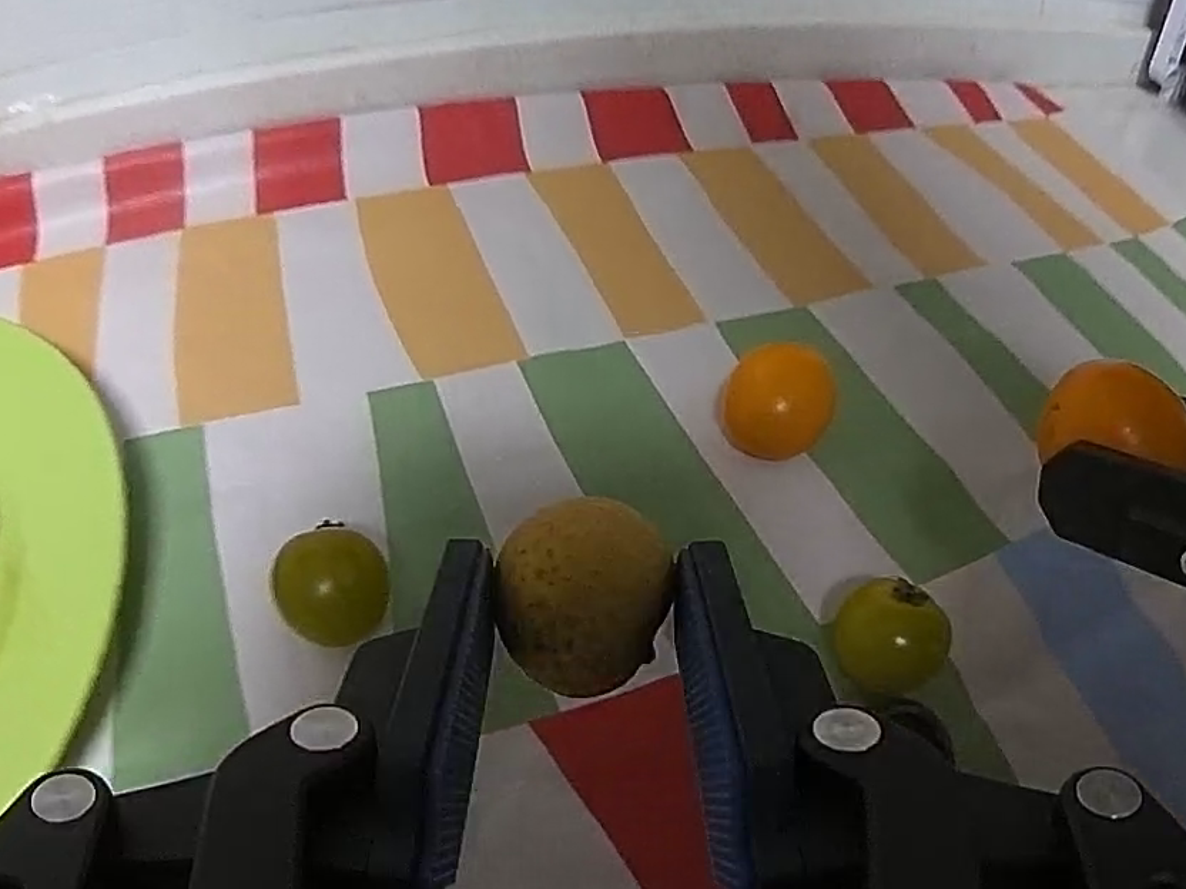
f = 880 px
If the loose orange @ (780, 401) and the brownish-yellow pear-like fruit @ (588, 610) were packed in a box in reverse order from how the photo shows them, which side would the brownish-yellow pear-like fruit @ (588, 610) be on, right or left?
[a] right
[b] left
a
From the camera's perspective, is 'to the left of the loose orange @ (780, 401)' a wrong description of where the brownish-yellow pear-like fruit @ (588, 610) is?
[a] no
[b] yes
a
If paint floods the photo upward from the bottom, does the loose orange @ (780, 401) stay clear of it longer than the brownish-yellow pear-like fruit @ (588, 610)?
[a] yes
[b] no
a
